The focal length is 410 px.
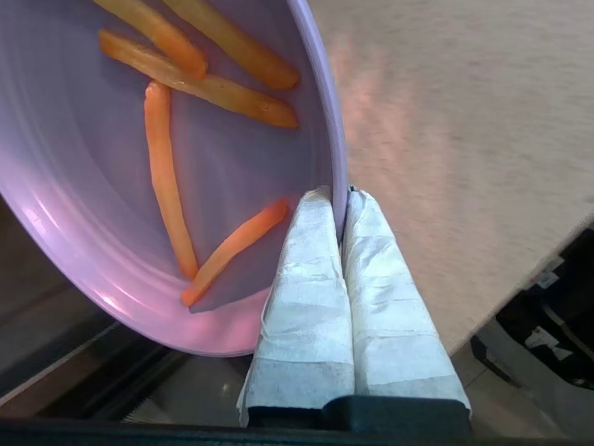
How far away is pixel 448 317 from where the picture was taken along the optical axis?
301 millimetres

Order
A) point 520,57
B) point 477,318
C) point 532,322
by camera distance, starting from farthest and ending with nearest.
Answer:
point 532,322, point 477,318, point 520,57

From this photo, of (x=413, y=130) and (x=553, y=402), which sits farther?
(x=553, y=402)

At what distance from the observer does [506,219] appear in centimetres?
25.2

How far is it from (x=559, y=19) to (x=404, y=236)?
15.4cm

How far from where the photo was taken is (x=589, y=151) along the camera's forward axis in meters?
0.216

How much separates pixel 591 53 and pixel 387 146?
0.116m

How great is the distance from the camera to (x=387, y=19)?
237 millimetres

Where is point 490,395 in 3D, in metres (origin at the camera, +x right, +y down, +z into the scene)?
(0.585, 0.520, 1.212)

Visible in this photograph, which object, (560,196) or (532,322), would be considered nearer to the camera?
(560,196)

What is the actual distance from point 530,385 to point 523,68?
3.006 ft

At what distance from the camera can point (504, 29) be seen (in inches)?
8.32

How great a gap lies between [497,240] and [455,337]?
0.288 feet

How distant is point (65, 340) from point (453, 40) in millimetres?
344

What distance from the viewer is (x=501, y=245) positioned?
0.260 m

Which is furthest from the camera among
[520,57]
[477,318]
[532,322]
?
[532,322]

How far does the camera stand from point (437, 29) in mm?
227

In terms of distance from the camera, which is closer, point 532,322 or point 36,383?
point 36,383

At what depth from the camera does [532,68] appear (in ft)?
0.698

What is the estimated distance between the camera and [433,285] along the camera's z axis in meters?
0.296

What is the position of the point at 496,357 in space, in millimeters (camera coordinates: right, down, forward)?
(458, 309, 923)

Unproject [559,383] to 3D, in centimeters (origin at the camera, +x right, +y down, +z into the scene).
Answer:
(56.7, 34.6, 86.3)

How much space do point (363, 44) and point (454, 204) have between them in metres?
0.117
